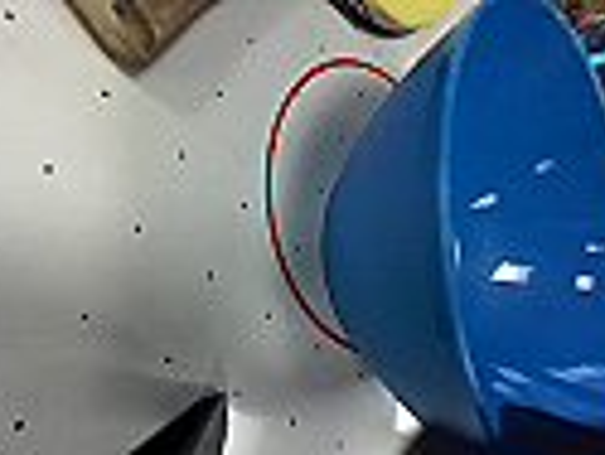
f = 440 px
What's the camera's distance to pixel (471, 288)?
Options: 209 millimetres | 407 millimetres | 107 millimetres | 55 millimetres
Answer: 209 millimetres
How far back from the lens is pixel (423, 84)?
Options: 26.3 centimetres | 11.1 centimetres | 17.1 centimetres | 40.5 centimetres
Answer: 11.1 centimetres
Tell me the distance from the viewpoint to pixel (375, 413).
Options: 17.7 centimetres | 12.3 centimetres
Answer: 17.7 centimetres
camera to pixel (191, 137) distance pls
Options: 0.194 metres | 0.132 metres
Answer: 0.132 metres
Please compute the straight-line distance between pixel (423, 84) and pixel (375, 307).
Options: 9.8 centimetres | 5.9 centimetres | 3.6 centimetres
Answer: 5.9 centimetres
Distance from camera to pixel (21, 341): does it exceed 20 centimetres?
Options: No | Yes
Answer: No
